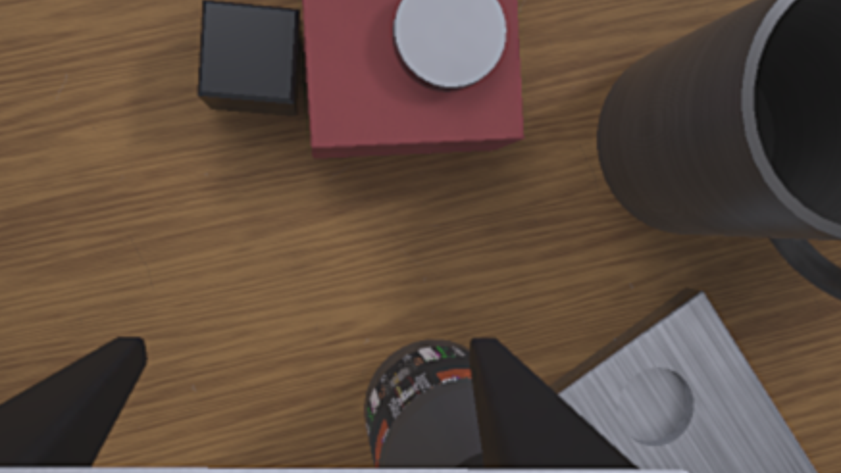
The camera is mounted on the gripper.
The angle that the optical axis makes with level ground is 81 deg.
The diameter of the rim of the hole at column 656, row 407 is 1 inch.
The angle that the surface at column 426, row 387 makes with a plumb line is 0 deg.
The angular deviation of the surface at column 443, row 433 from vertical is 31 deg.
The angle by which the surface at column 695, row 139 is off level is 90 deg.
